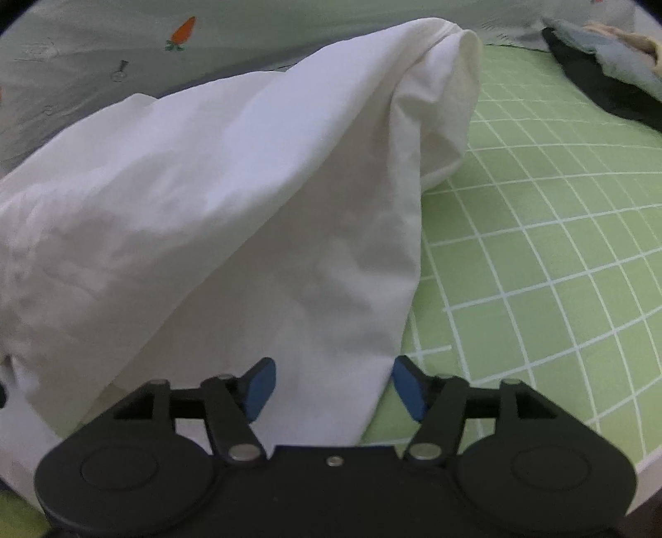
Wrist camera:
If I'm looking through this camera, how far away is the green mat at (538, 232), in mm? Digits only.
171

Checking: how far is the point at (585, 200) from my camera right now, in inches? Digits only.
6.9

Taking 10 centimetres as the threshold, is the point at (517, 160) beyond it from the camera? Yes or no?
yes

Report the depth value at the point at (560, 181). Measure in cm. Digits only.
18.8

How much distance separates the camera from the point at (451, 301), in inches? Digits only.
6.4

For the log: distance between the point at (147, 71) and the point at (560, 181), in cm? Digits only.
49.4

